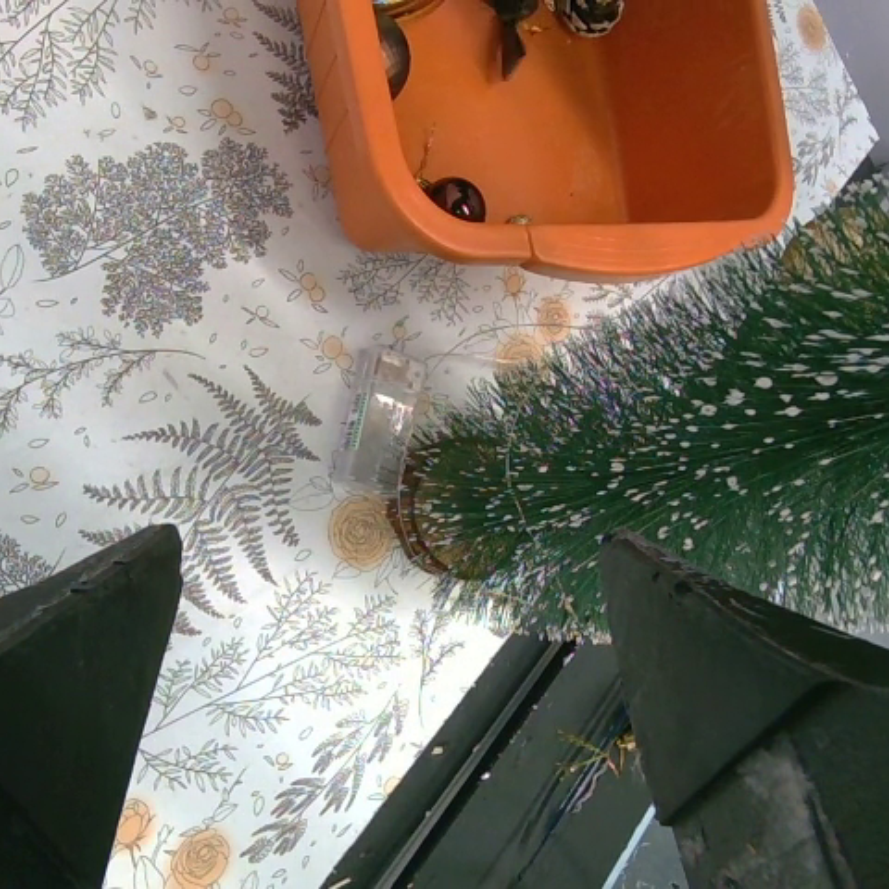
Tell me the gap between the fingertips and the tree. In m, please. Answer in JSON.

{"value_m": 0.096}

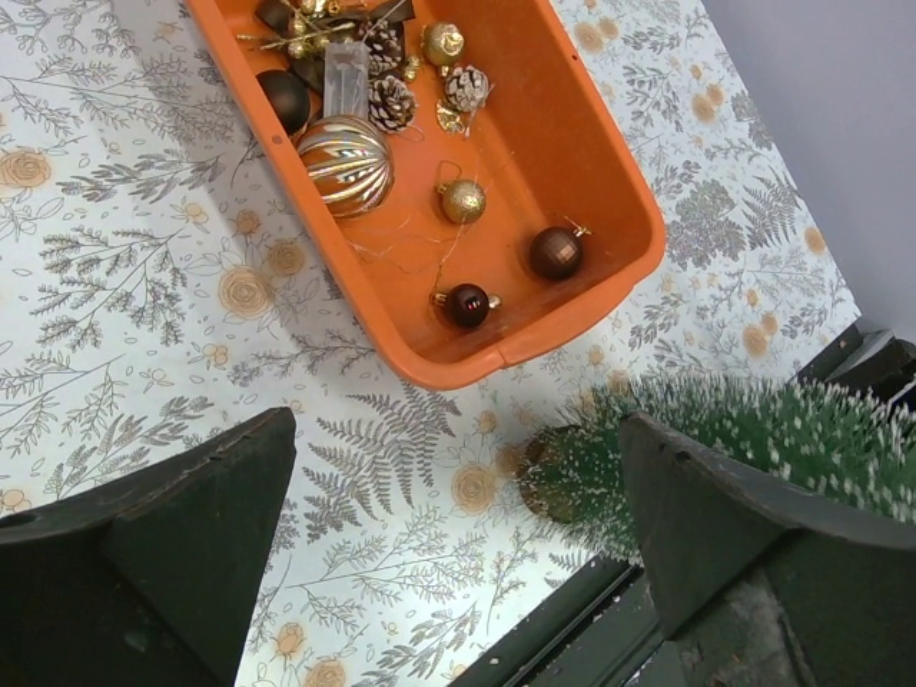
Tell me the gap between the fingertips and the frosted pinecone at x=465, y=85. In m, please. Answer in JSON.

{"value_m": 0.436}

